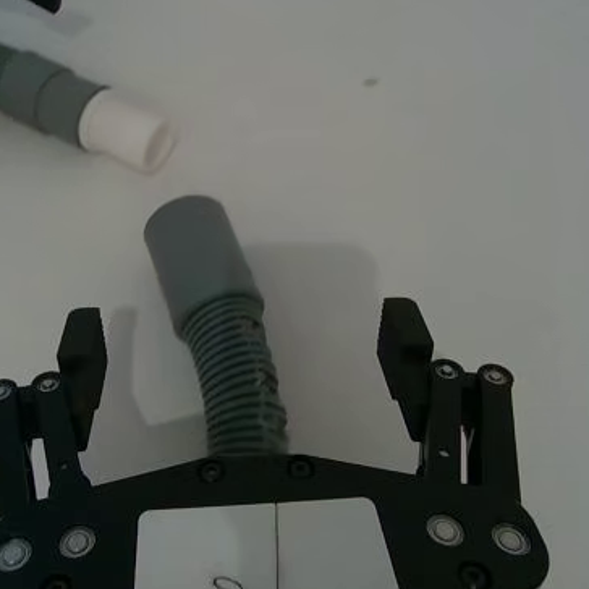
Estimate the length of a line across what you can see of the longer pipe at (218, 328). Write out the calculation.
Actual size ≈ 2.2 cm
Edge pixels: (181, 339), (262, 316)
Size in pixels = √((262 - 181)² + (339 - 316)²) = 84 px
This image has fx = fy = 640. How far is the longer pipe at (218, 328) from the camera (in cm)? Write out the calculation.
Distance = focal length × actual size / size in pixels = 640 × 2.2 / 84 = 16.8 cm
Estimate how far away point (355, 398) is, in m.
0.18
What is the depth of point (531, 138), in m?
0.22
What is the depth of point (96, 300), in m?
0.20
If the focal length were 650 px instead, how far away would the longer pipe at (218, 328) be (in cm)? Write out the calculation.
Distance = focal length × actual size / size in pixels = 650 × 2.2 / 84 = 17.0 cm
